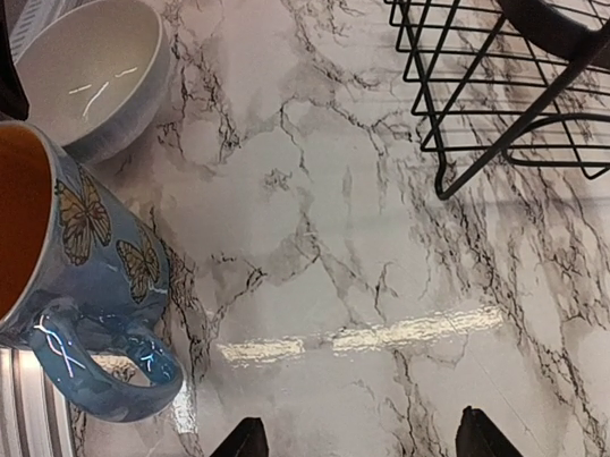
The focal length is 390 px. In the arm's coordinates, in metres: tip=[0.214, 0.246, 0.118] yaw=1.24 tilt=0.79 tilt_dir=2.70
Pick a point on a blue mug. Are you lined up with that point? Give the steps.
Blue mug: pixel (84, 269)
Spot straight below the gripper: (334, 397)
Error right in the image ≈ -0.097 m
Error up in the image ≈ 0.045 m
Image right, in the arm's axes = (cos(yaw), sin(yaw)) = (cos(1.24), sin(1.24)) = (0.325, 0.946)
Image up, in the arm's axes = (-sin(yaw), cos(yaw)) = (-0.946, 0.325)
Move = error right × image right + error up × image up = -0.097 × (0.325, 0.946) + 0.045 × (-0.946, 0.325) = (-0.074, -0.077) m
Target = tip + move = (0.214, 0.246) + (-0.074, -0.077) = (0.140, 0.169) m
Distance to move = √((-0.074)² + (-0.077)²) = 0.107 m
Lined up (within 0.02 m)? 0.107 ≥ 0.02, so no
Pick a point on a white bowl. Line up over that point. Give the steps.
White bowl: pixel (94, 70)
Spot straight below the gripper: (334, 397)
Error right in the image ≈ -0.180 m
Error up in the image ≈ 0.203 m
Image right, in the arm's axes = (cos(yaw), sin(yaw)) = (cos(1.24), sin(1.24)) = (0.325, 0.946)
Image up, in the arm's axes = (-sin(yaw), cos(yaw)) = (-0.946, 0.325)
Move = error right × image right + error up × image up = -0.180 × (0.325, 0.946) + 0.203 × (-0.946, 0.325) = (-0.251, -0.104) m
Target = tip + move = (0.214, 0.246) + (-0.251, -0.104) = (-0.037, 0.142) m
Distance to move = √((-0.251)² + (-0.104)²) = 0.272 m
Lined up to begin with (within 0.02 m)? 0.272 ≥ 0.02, so no
